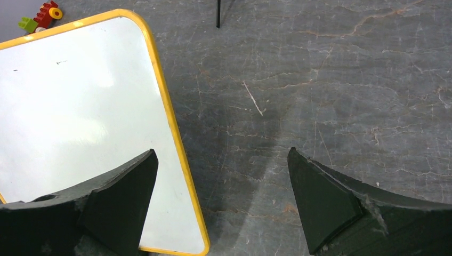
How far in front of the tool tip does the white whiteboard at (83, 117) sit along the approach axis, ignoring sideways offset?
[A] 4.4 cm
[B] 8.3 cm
B
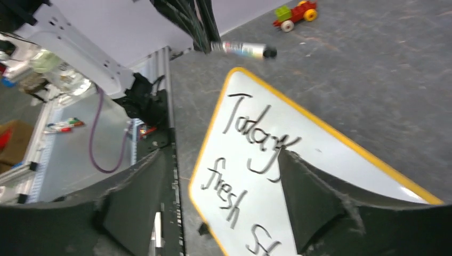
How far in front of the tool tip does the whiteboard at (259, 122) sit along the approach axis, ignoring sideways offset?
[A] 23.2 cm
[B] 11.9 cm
B
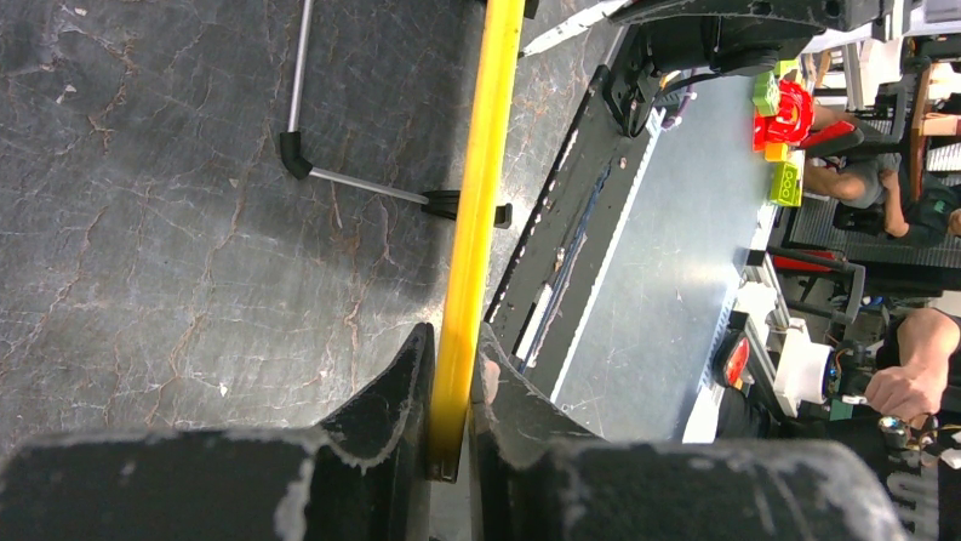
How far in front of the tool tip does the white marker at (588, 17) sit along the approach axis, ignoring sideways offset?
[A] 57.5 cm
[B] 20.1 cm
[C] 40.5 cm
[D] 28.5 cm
B
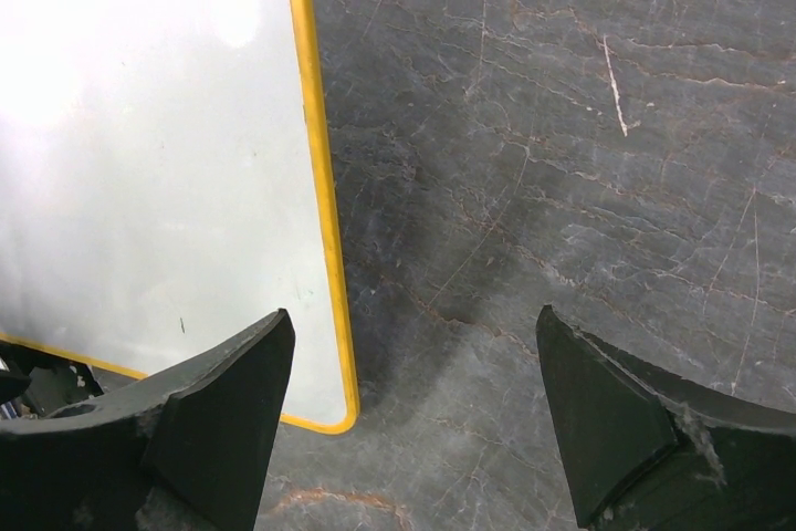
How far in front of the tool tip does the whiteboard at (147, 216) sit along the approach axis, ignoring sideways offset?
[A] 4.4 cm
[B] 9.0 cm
B
